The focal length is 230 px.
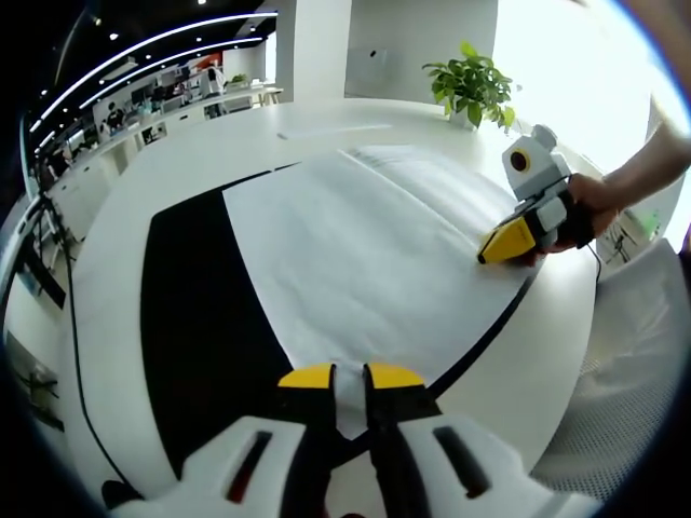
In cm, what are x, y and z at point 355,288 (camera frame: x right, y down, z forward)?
(0.5, 2.1, 15.9)

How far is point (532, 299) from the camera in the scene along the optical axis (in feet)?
0.52

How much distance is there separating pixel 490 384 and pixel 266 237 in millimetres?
211

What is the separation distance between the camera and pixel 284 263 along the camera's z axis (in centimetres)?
17.3

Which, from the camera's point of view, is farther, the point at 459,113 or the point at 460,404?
the point at 459,113

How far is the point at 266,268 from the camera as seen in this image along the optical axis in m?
0.17

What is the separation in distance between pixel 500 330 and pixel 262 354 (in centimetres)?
16.8

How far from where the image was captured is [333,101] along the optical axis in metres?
0.81

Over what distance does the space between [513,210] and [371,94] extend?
333.9 cm

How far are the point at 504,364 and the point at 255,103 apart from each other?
4.50m

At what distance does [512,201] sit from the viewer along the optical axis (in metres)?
0.26

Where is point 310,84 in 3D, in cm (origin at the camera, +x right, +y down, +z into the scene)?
(-46.7, -209.7, 212.5)

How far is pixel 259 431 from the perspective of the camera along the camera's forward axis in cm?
5.1

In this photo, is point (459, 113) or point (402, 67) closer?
point (459, 113)

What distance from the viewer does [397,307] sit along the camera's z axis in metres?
0.15

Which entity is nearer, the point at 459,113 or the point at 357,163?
the point at 357,163

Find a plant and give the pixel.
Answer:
(471,80)

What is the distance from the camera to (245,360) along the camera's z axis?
0.388 ft
